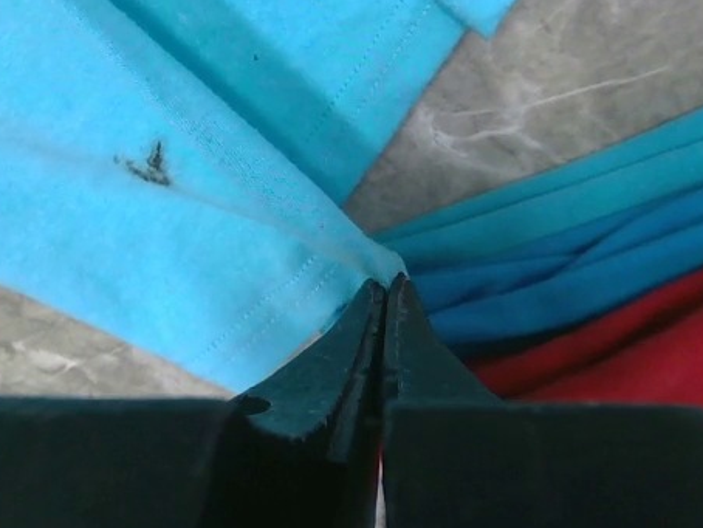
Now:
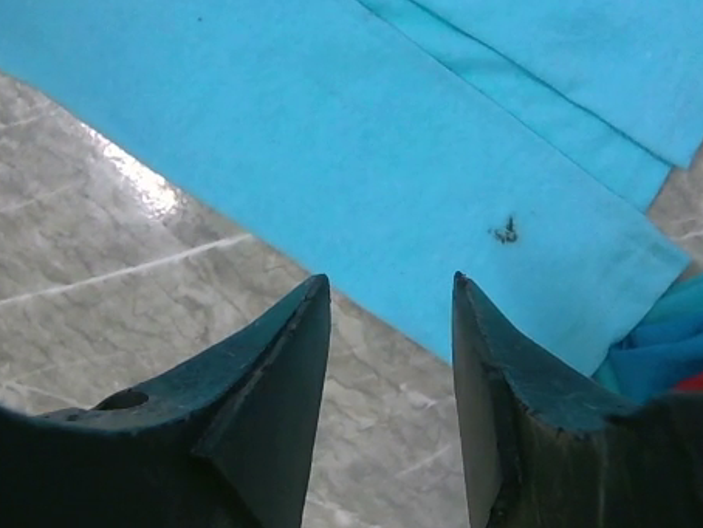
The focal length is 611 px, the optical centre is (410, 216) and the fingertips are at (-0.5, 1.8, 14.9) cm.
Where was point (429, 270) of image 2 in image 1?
[26, 181]
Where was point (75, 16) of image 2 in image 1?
out of view
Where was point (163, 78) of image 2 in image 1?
out of view
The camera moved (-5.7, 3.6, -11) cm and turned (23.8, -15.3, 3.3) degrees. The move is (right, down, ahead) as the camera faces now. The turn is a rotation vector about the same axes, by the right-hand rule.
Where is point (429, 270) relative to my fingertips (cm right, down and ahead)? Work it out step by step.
In image 1: (26, 181)
Lens distortion: small
Without the rotation = (26, 181) rotated by (-23.8, 15.3, -3.3) degrees = (215, 451)
Disparity in x = 215 - 429 = -214 px
Pixels from centre = 215 - 410 = -195 px
Depth = (focal length * move right - pixels from centre * move ahead) / disparity = (611 * (-5.7) - (-195) * (-11)) / (-214) = (-3482.7 - 2145) / (-214) = -5627.7 / (-214) = 26.3 cm
Right of the camera = (x - centre x) * depth / focal length = (429 - 410) * 26.3 / 611 = 0.8 cm
Down from the camera = (y - centre y) * depth / focal length = (270 - 216) * 26.3 / 611 = 2.3 cm
From the fingertips = (right, down, depth) - fingertips = (0.8, 2.3, 26.3) - (-0.5, 1.8, 14.9) = (1.3, 0.5, 11.4) cm
Between the fingers? no
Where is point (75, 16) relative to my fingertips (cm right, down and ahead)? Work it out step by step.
In image 1: out of view, so can't triangulate
Depth by eye: about 25.3 cm
Right of the camera: about -14.0 cm
Down from the camera: about -8.4 cm
From the fingertips = (right, down, depth) - fingertips = (-14.0, -8.4, 25.3) - (-0.5, 1.8, 14.9) = (-13.5, -10.2, 10.4) cm
Between the fingers? no
